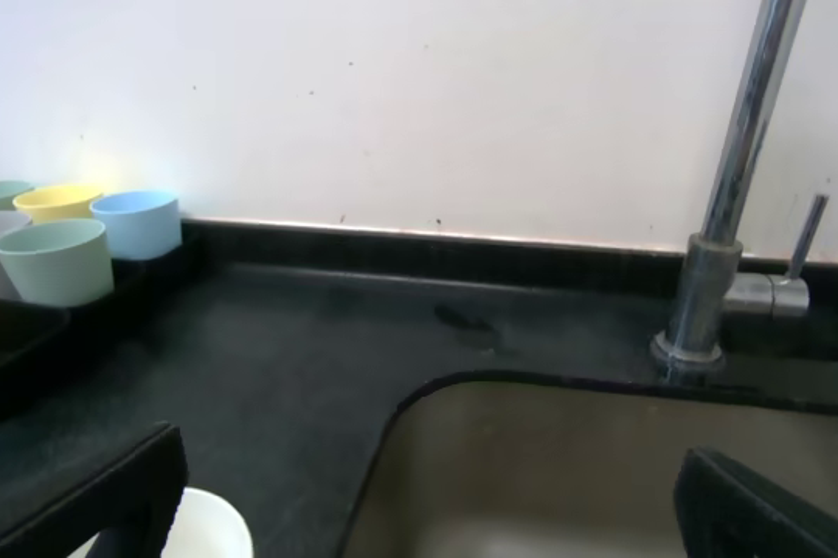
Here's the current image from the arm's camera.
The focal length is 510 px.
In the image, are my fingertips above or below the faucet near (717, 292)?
Below

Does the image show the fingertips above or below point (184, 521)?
Above

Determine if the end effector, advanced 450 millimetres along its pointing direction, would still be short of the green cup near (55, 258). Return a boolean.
False

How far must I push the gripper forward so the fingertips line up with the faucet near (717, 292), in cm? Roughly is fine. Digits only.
26

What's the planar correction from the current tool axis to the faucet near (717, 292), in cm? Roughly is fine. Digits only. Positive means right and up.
(+20, -10)

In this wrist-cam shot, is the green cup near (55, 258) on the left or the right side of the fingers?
left

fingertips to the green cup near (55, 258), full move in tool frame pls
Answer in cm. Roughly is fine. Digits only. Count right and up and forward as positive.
(-29, -9, +27)

